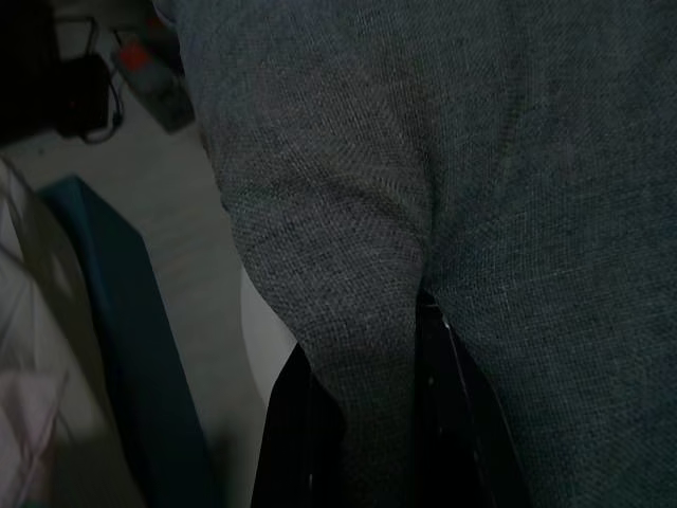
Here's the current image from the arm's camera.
When you look at this picture and think about how far things are from the camera, which would you say is nearer, the spot at (603, 91) or the spot at (33, 219)?
[A] the spot at (603, 91) [B] the spot at (33, 219)
Answer: [A]
How much distance separates the camera from the spot at (513, 245)?
[A] 6.4 centimeters [B] 9.9 centimeters [C] 4.1 centimeters
Answer: [B]
depth from camera for the spot at (348, 25)
[A] 5.9 centimeters [B] 10.4 centimeters
Answer: [B]
How much distance separates the camera from the spot at (222, 477)?
[A] 62.5 centimeters [B] 31.5 centimeters
Answer: [A]
For this photo, is the spot at (51, 144) or the spot at (416, 60) closer to the camera?
[A] the spot at (416, 60) [B] the spot at (51, 144)
Answer: [A]
